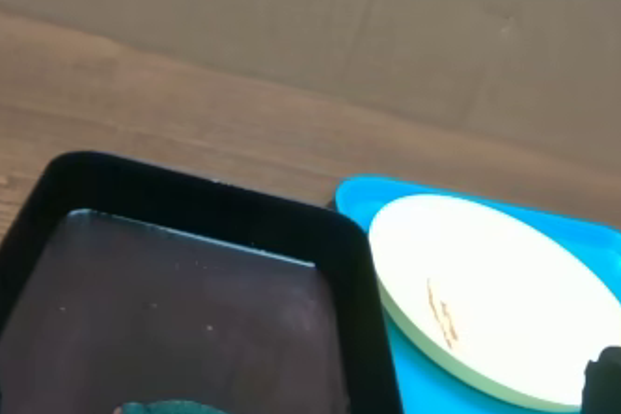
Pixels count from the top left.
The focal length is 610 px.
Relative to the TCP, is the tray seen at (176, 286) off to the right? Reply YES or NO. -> NO
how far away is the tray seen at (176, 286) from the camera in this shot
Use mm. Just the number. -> 333
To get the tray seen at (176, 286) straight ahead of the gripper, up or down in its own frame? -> down
